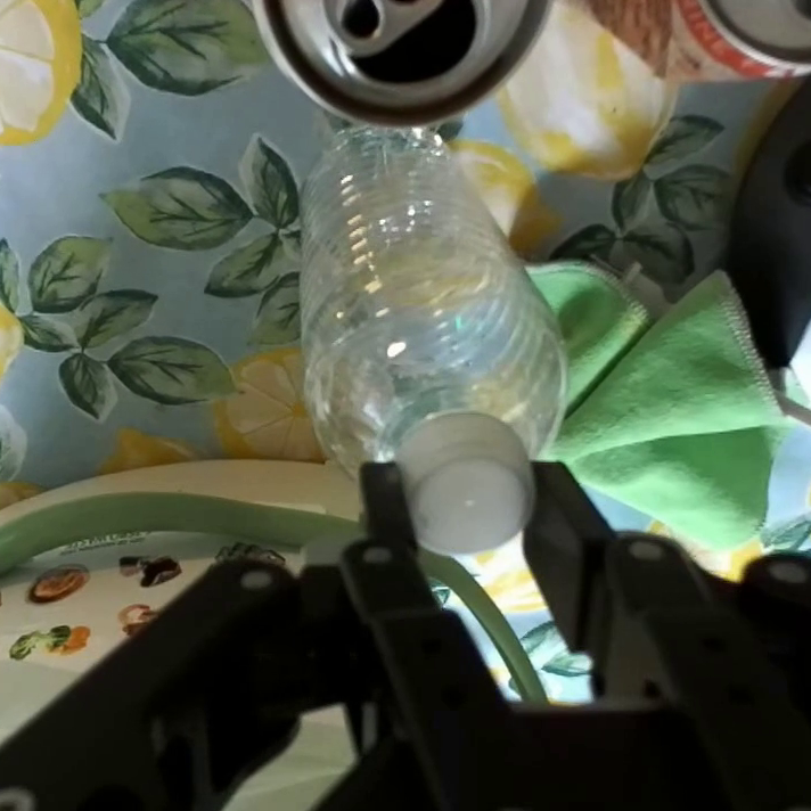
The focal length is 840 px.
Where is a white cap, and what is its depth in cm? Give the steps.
Location: (472, 500)
Edges: (449, 413), (486, 551)
Span in pixels = sqrt((486 - 449)**2 + (551 - 413)**2) = 143 px
Real span ~ 2.8 cm
Distance from the camera = focal length * real span / span in pixels = 840 * 2.8 / 143 = 16.4 cm
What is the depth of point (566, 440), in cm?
34.9
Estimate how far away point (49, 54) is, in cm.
29.1
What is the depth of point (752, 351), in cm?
30.4
